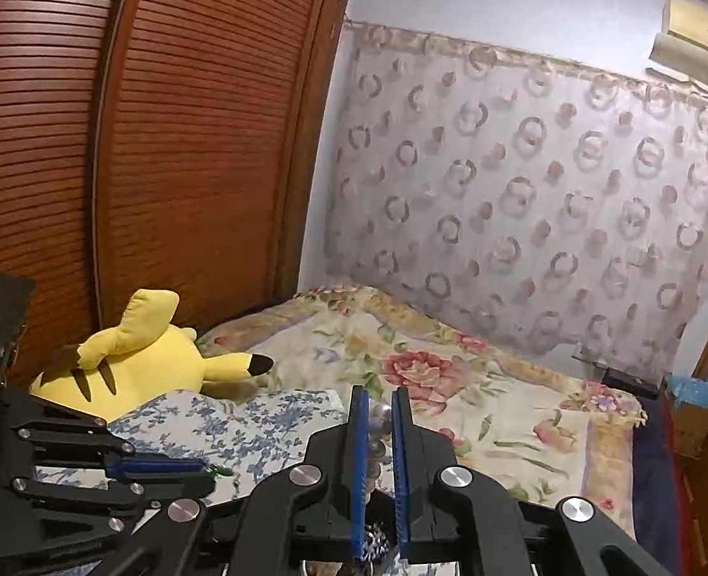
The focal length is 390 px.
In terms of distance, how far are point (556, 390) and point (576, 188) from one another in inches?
42.94

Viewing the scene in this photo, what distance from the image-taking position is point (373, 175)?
7.240ft

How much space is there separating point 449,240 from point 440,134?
587 mm

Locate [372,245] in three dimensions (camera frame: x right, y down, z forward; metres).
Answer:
(0.108, -0.251, 2.322)

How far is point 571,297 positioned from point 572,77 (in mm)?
1168

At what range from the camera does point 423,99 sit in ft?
6.435

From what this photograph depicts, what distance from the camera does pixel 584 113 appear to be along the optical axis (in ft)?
5.160

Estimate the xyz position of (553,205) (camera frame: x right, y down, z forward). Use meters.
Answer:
(1.002, -0.427, 1.773)

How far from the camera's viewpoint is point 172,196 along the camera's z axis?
953mm

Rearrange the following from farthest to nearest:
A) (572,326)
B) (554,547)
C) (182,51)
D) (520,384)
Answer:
(572,326)
(520,384)
(182,51)
(554,547)

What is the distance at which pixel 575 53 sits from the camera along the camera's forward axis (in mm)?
1509

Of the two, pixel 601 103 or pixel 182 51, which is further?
pixel 601 103

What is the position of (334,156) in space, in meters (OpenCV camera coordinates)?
(-0.127, -0.804, 2.300)

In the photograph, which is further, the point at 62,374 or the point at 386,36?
the point at 386,36

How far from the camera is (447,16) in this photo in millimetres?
1773

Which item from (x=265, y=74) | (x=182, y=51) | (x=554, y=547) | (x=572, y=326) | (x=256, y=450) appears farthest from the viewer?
(x=572, y=326)

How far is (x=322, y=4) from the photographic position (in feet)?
3.682

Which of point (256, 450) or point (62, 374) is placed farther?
point (62, 374)

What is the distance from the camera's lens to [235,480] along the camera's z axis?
0.392 meters

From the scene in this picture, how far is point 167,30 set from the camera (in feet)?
2.363

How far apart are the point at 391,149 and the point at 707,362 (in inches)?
83.43

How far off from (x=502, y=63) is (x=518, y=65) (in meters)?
0.090

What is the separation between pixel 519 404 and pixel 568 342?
40.58 inches
